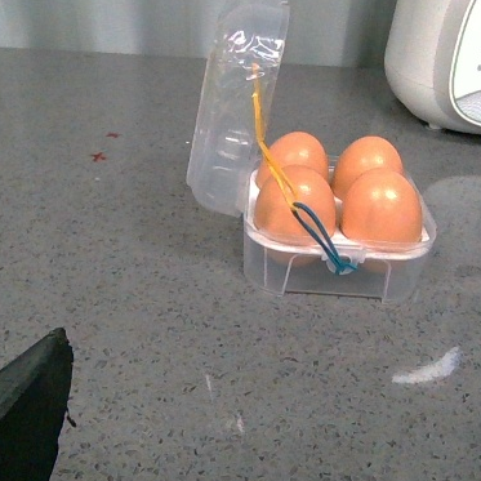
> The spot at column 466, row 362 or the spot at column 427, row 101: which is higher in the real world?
The spot at column 427, row 101
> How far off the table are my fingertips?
Roughly 9.8 cm
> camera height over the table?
Roughly 17.0 cm
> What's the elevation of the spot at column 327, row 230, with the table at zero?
Roughly 3.9 cm
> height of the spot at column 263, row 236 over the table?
Roughly 3.3 cm
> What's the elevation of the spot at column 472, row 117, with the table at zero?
Roughly 3.1 cm
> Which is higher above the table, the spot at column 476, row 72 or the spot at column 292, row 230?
The spot at column 476, row 72
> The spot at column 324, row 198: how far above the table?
Roughly 5.2 cm
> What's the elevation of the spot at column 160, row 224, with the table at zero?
Roughly 0.0 cm
